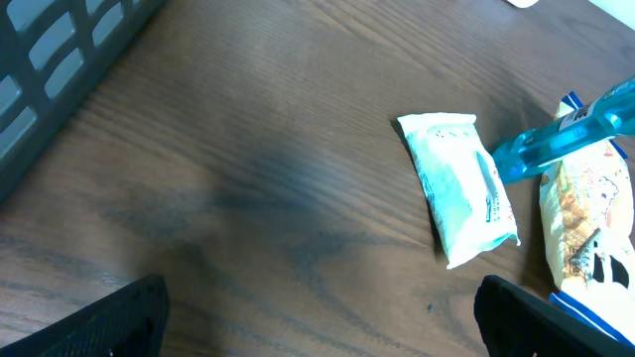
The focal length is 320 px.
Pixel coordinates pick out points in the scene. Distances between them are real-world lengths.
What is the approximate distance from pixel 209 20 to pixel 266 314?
0.211 m

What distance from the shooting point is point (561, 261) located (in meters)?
0.259

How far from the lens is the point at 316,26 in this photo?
0.280m

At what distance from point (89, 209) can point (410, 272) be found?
0.671 feet

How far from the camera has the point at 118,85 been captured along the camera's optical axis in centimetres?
19.6

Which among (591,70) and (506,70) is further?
(591,70)

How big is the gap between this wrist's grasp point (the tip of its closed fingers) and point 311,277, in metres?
0.113

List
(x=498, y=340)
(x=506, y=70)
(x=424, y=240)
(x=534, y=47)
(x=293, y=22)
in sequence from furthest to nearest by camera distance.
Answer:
(x=534, y=47) > (x=506, y=70) > (x=293, y=22) > (x=424, y=240) > (x=498, y=340)

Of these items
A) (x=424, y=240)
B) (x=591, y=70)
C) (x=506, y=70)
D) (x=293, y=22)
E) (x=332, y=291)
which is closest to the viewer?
(x=332, y=291)

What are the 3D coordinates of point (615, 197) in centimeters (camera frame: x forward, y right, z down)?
(31.6, 29.4, 1.8)

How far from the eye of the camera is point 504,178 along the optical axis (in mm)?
288

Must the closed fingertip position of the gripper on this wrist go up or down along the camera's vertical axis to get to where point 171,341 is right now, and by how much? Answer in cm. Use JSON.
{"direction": "down", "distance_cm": 5.0}

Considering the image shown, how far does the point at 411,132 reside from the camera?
0.855 feet

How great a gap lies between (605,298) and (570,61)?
1.112 feet

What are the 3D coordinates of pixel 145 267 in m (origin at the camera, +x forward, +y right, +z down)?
(0.171, -0.093, 0.047)

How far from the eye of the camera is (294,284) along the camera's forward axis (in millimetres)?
199

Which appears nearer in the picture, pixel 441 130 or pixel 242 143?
pixel 242 143

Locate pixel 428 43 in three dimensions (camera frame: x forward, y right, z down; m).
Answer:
(0.333, 0.113, -0.142)

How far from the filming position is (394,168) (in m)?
0.259

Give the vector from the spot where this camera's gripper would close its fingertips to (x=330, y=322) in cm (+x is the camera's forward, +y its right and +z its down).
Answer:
(10.5, 0.8, 5.6)

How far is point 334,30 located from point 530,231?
0.844ft

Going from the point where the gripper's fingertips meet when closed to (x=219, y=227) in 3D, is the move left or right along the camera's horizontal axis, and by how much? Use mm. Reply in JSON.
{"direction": "left", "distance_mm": 59}

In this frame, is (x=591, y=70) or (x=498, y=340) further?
(x=591, y=70)

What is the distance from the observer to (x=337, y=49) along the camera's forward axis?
280 millimetres

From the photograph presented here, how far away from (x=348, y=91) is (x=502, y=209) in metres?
0.150

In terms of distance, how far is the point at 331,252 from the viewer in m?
0.215

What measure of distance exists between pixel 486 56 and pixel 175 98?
337 millimetres
